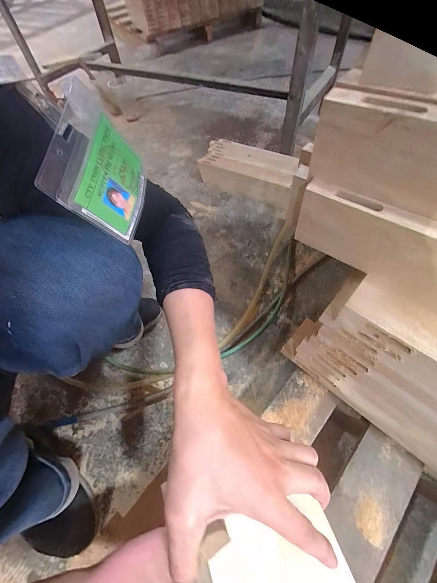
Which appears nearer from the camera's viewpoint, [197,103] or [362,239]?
[362,239]

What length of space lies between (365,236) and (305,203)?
6.7cm

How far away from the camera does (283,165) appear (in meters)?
0.805

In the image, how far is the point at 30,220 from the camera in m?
0.181

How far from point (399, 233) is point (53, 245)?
0.936 feet

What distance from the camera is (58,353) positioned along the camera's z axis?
0.208 m

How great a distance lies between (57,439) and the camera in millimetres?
479

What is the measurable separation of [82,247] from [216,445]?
175mm

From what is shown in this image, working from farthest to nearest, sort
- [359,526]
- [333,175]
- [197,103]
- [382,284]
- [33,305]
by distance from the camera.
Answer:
[197,103], [359,526], [382,284], [333,175], [33,305]

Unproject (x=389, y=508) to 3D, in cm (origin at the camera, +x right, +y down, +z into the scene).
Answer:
(22.1, 28.1, 32.0)

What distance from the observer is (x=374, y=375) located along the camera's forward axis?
30.5 cm

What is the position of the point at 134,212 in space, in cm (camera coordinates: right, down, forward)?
(-7.7, -7.2, 22.6)

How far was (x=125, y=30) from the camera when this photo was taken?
74.51 inches

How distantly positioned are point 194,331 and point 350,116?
0.210m

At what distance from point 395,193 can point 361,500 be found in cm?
37.7

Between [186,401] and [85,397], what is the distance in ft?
1.467

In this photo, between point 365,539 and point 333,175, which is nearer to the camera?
point 333,175

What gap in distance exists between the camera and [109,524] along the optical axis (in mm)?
424

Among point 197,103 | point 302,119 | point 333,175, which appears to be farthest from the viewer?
point 197,103

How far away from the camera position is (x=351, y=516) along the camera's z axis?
12.54 inches

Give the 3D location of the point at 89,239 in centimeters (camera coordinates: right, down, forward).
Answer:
(-10.2, -4.1, 19.6)

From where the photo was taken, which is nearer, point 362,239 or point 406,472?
point 362,239

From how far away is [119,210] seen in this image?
211 millimetres
